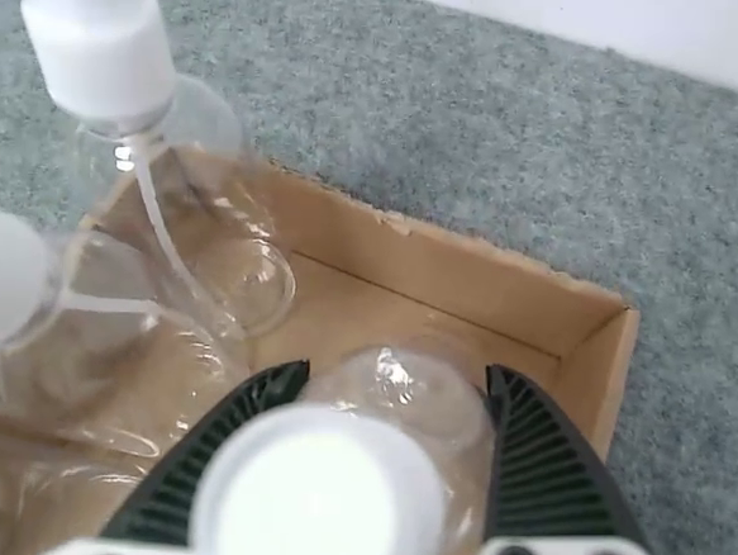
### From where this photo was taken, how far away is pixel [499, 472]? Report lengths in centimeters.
Roughly 9.6 cm.

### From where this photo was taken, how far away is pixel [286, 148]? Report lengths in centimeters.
Roughly 24.4 cm.

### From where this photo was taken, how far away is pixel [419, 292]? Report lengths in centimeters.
Roughly 20.6 cm.

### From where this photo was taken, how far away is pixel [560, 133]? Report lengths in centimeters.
Roughly 24.0 cm.

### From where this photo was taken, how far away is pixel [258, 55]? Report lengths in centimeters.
Roughly 26.4 cm.

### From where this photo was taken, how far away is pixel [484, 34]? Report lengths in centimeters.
Roughly 26.3 cm.

